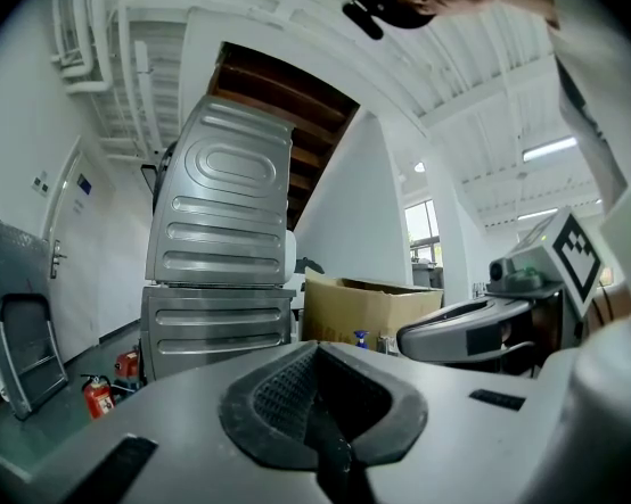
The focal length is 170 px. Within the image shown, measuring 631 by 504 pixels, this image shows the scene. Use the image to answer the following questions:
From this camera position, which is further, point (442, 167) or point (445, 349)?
point (442, 167)

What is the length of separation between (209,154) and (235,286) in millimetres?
491

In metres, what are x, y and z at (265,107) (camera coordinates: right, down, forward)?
(-0.405, -1.213, 1.171)

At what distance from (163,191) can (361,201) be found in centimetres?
131.3

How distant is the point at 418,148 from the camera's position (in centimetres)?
159.7

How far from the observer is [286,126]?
0.743 metres

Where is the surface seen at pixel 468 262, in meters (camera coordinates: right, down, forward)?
(1.474, 0.082, 1.336)

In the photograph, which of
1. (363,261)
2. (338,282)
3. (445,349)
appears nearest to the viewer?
(445,349)

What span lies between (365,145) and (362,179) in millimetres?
345

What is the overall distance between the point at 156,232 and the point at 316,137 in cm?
152.8

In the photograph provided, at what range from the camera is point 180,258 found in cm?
43.7

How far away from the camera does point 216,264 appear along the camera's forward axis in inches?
19.62

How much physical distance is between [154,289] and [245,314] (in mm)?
293

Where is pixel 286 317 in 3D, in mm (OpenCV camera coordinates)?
(-107, 244, 602)

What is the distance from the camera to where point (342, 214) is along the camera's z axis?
156.7 centimetres

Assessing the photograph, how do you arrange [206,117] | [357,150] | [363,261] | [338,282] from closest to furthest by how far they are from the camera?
[206,117], [338,282], [363,261], [357,150]

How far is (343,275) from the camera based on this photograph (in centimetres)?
146.9

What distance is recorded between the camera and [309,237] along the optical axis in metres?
1.964

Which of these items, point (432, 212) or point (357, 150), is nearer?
point (357, 150)

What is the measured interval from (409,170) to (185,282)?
4269 mm

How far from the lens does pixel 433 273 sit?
1622mm

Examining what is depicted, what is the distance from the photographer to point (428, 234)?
216.42 inches

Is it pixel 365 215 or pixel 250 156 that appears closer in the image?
pixel 250 156
